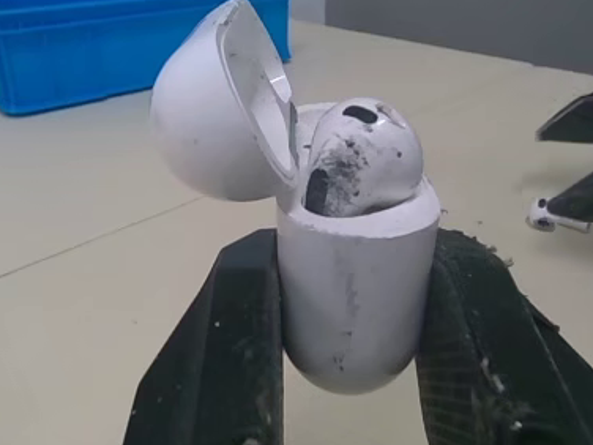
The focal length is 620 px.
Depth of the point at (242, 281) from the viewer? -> approx. 8cm
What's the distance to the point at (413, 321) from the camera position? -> approx. 8cm
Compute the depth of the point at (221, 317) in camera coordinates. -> approx. 7cm
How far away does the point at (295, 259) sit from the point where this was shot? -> approx. 8cm
